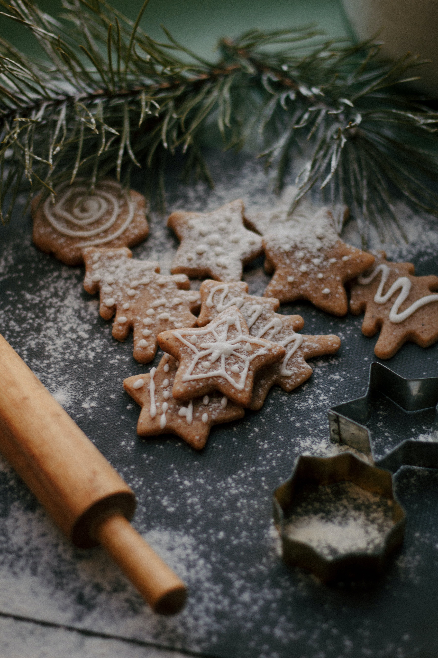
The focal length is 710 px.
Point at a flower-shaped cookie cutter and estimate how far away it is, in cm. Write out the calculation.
Position in the image: (329, 477)
Opposite edges: (311, 457), (362, 574)
Apparent size = √((362 - 311)² + (574 - 457)²) = 128 px
Real size ≈ 6.1 cm
Distance from the camera = focal length × real size / apparent size = 710 × 6.1 / 128 = 33.8 cm
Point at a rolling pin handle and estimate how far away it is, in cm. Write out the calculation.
Position in the image: (142, 564)
Opposite edges: (102, 518), (180, 609)
Apparent size = √((180 - 102)² + (609 - 518)²) = 120 px
Real size ≈ 5.2 cm
Distance from the camera = focal length × real size / apparent size = 710 × 5.2 / 120 = 30.8 cm
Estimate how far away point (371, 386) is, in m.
0.381
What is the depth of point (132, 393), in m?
0.387
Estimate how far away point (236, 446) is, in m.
0.373
